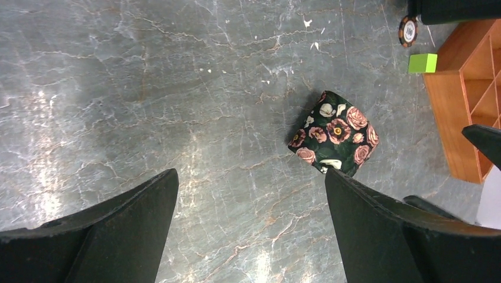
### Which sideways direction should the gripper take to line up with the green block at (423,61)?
right

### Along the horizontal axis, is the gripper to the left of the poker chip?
yes

